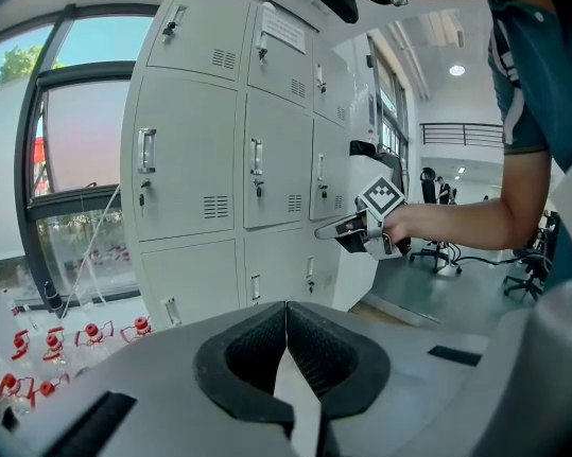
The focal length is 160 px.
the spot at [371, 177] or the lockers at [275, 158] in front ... lockers at [275, 158]
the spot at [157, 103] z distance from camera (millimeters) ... 271
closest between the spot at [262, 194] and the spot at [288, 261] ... spot at [262, 194]
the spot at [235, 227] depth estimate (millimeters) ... 492
